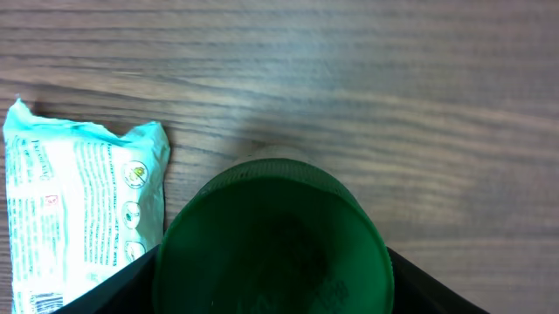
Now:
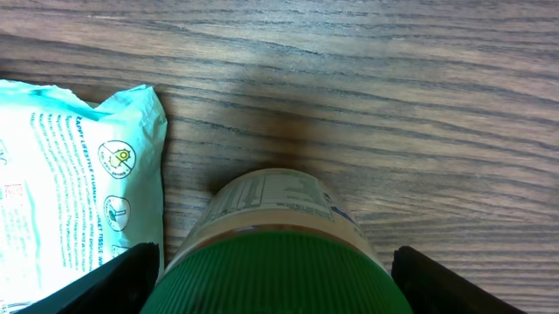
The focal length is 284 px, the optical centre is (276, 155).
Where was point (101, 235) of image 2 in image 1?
[117, 234]
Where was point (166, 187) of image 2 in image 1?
[166, 199]
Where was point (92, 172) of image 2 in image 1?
[114, 184]
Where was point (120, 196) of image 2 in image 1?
[136, 202]
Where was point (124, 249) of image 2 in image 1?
[136, 243]
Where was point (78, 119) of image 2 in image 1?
[108, 145]
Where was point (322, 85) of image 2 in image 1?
[286, 121]
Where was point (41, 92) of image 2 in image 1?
[78, 127]
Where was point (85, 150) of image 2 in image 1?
[111, 168]
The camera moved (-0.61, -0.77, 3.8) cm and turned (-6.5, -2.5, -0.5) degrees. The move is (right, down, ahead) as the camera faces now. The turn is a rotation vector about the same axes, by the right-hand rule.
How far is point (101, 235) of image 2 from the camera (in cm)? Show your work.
In image 1: (117, 234)
Lens distortion: small
Corrected for the turn = (117, 234) rotated by (6.5, 2.5, 0.5) degrees = (136, 198)
Shift in y = 198 - 235 = -37 px
Pixels from centre = 198 - 155 = 43 px
Depth = (focal length * move down - pixels from centre * move ahead) / shift = (284 * (-0.77) - 43 * 3.8) / (-37) = (-218.68 - 163.4) / (-37) = -382.08 / (-37) = 10.3 cm
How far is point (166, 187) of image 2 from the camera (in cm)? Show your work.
In image 1: (166, 199)
Lens distortion: small
Corrected for the turn = (166, 199) rotated by (6.5, 2.5, 0.5) degrees = (181, 165)
Shift in y = 165 - 187 = -22 px
Pixels from centre = 165 - 155 = 10 px
Depth = (focal length * move down - pixels from centre * move ahead) / shift = (284 * (-0.77) - 10 * 3.8) / (-22) = (-218.68 - 38) / (-22) = -256.68 / (-22) = 11.7 cm
